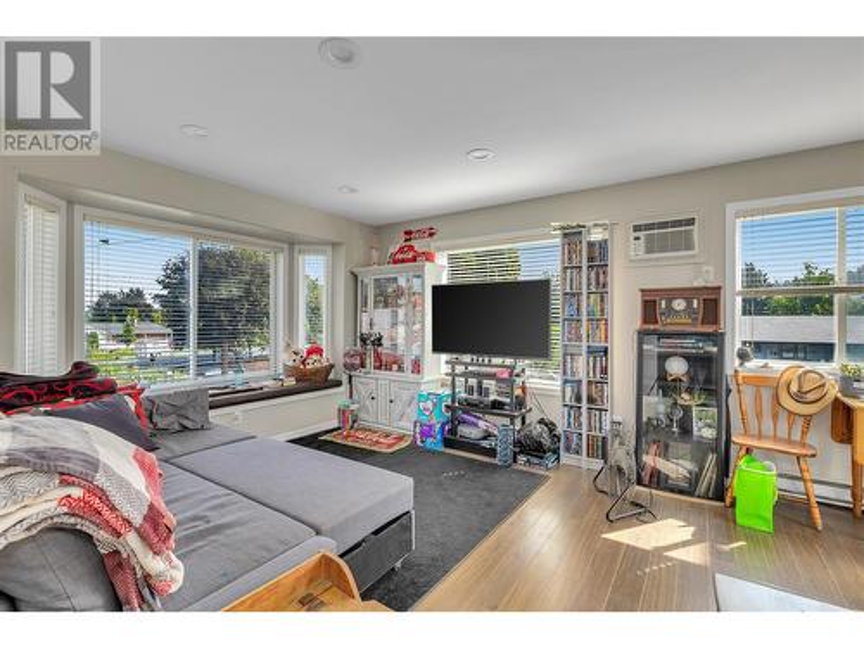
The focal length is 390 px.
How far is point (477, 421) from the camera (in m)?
3.81
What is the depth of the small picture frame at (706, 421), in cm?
285.5
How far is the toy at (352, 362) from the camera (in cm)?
453.9
